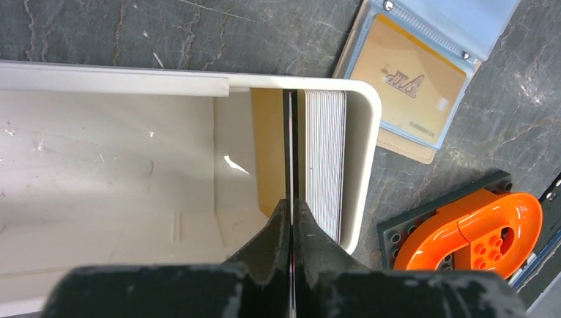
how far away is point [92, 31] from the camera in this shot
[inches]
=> That's 6.1 in.
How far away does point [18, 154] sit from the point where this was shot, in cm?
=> 16.2 cm from the camera.
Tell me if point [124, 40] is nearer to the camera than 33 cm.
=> Yes
